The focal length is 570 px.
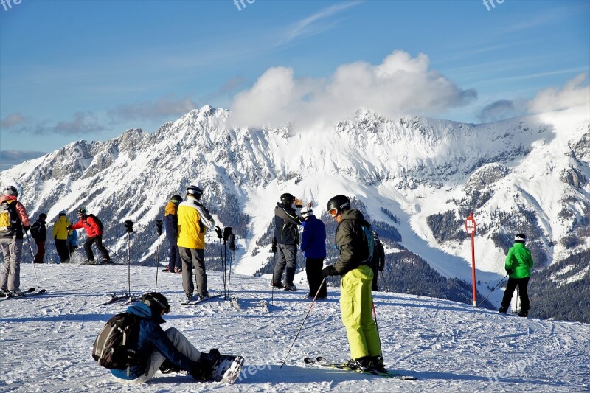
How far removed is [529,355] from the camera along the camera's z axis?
1105cm

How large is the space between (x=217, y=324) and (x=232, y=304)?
1.44m

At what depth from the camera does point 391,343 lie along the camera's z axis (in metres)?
10.8

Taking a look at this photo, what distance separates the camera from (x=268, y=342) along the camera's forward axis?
33.6 ft

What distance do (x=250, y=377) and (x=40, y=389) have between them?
2636mm

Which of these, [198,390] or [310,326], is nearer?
[198,390]

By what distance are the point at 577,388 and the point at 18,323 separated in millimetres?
9649

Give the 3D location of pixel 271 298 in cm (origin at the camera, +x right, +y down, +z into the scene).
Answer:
(-59, 251, 1394)

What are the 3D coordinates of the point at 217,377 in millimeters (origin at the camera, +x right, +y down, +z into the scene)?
(-996, 2344, 7352)

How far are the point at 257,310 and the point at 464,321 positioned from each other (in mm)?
5032

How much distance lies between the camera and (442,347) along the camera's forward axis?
35.6 feet

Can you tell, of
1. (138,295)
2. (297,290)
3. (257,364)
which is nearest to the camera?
(257,364)

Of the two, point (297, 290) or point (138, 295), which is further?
point (297, 290)

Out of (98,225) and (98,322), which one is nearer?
(98,322)

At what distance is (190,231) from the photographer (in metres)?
12.3

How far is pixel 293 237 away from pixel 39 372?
7.86 m

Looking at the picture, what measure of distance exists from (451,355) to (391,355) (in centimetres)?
120

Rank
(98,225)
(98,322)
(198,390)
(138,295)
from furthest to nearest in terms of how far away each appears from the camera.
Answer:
(98,225) > (138,295) > (98,322) > (198,390)

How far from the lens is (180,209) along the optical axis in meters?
12.4

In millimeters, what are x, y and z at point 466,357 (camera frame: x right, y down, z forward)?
(3061, 2883, 10156)

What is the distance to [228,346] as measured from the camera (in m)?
9.78

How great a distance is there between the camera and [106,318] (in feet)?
37.1

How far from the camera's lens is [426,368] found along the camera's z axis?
29.6 ft
